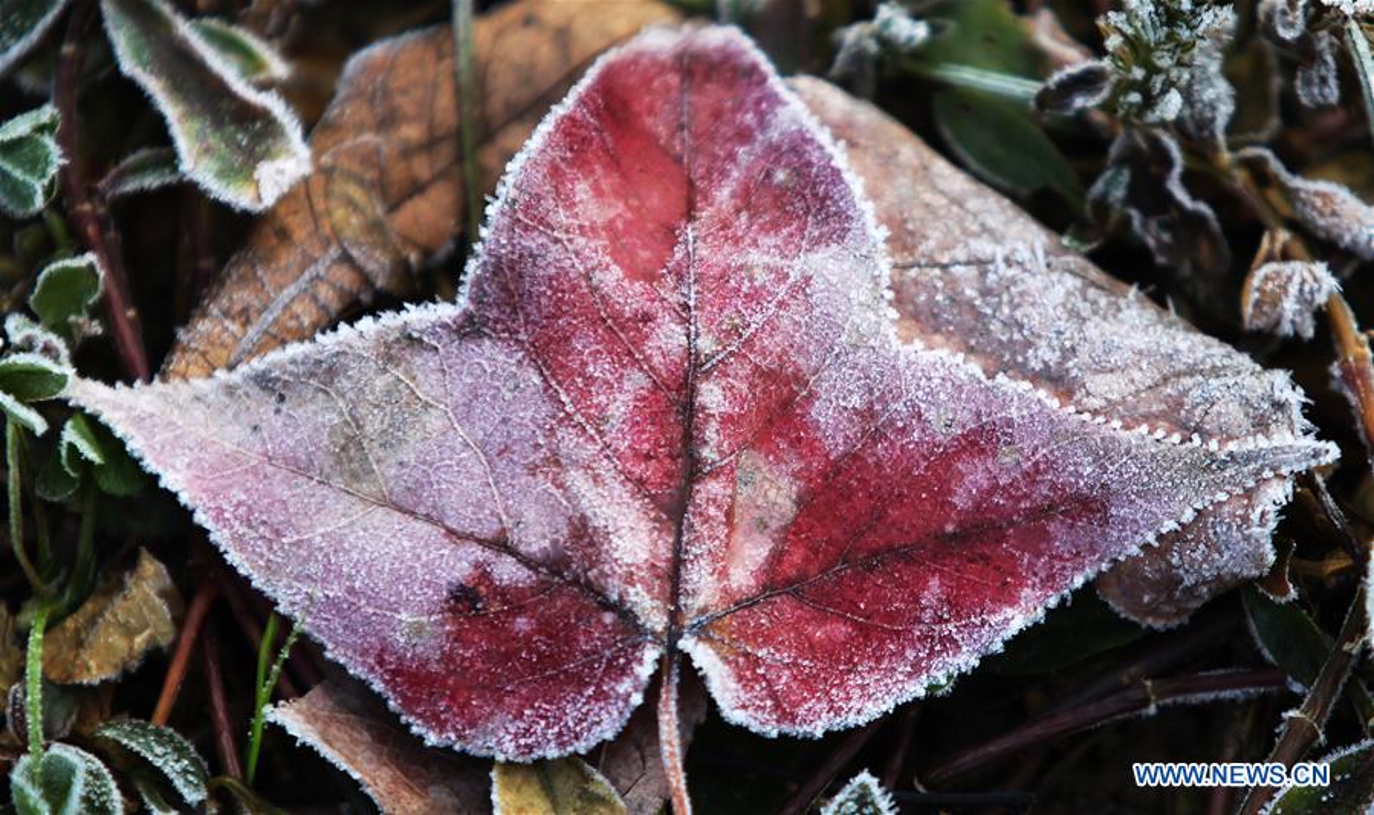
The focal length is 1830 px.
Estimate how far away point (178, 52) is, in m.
0.147
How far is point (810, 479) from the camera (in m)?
0.128
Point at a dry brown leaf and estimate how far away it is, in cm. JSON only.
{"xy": [1067, 344], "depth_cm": 13.6}
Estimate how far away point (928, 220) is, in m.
0.141
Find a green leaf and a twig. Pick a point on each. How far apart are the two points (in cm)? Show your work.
Green leaf: at (1003, 144), depth ≈ 15.3 cm
Twig: at (1108, 711), depth ≈ 13.9 cm
Offset across the image ≈ 4.6 cm
Depth offset = 15.3 - 13.9 = 1.4 cm
Distance = √(offset across the image² + depth offset²) = √(4.6² + 1.4²) = 4.8 cm
